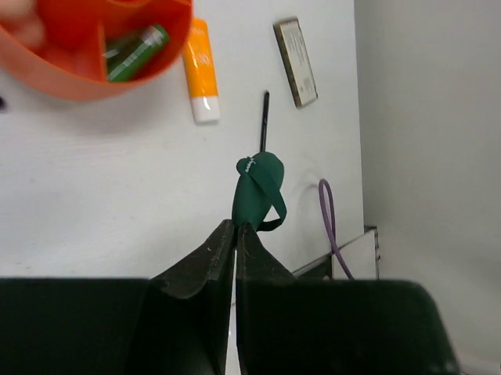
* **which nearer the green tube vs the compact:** the compact
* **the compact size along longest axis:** 0.042 m
